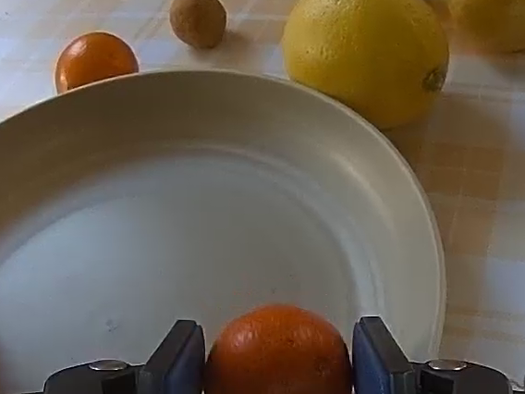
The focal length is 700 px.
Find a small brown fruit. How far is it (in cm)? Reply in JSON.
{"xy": [199, 19], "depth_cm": 30.5}
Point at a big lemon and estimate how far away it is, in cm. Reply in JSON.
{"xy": [363, 41], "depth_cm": 22.3}
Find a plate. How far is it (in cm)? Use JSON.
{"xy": [122, 208], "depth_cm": 24.2}
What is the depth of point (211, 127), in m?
0.251
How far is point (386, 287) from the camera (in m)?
0.189
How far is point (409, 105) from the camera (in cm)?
22.7
